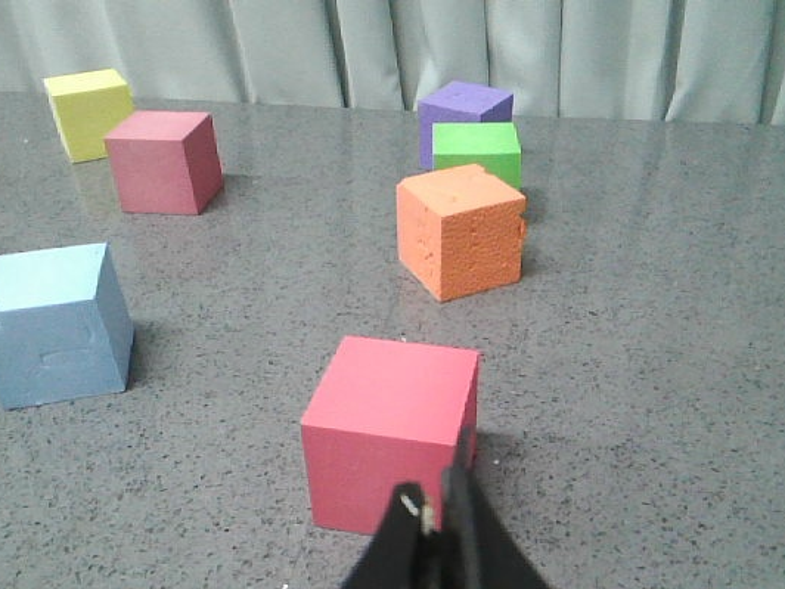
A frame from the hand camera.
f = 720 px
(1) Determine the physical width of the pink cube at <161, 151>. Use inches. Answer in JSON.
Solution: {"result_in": 3.2}
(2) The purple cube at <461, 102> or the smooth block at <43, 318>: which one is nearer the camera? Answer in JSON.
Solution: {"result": "smooth block"}
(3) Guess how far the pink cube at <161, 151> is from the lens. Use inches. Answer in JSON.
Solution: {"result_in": 21.1}
